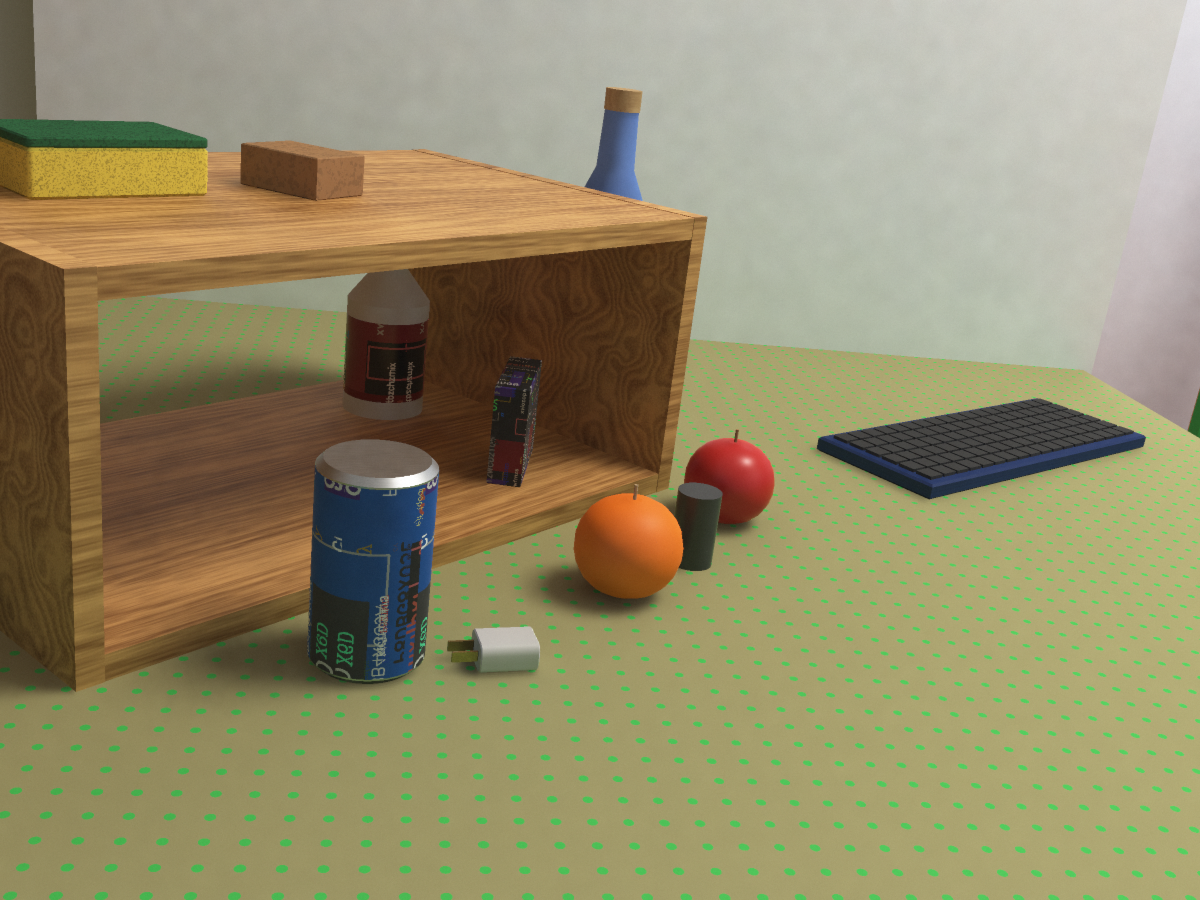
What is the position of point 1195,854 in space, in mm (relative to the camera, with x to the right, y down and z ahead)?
(298, 203, 628)

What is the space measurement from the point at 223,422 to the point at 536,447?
9.90 inches

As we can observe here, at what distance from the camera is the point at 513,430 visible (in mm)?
930

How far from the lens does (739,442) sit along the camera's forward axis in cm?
95.5

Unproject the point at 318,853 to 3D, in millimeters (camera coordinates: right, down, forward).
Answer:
(-124, 178, 553)

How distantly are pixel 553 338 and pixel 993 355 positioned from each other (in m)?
0.734

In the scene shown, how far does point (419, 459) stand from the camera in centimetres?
68.0

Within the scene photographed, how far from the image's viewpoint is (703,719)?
695mm

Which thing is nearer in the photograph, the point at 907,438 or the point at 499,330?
the point at 499,330

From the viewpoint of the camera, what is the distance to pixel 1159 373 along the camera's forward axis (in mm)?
3581

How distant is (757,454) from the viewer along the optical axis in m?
0.947

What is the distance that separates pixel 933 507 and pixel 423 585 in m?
0.527

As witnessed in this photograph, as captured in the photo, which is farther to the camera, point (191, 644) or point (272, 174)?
point (272, 174)

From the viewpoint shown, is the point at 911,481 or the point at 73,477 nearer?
the point at 73,477

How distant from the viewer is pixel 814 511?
1.014 metres

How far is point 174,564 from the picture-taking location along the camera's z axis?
76.2 cm

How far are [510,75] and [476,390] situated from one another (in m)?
0.430
